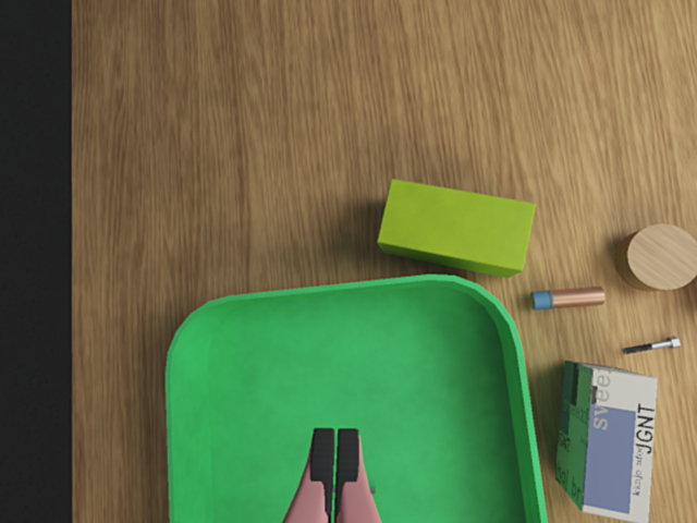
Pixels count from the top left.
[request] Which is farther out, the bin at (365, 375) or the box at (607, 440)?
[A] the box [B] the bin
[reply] B
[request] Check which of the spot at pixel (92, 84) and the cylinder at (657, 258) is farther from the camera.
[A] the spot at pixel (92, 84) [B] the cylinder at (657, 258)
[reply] A
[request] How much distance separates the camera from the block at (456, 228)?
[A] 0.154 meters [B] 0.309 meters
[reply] B
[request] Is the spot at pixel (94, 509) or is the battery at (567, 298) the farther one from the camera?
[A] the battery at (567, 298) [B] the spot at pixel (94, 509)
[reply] B
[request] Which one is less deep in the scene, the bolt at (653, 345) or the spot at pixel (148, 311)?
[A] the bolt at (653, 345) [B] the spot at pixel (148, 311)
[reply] A
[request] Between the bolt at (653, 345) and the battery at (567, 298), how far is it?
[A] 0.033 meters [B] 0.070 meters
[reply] B
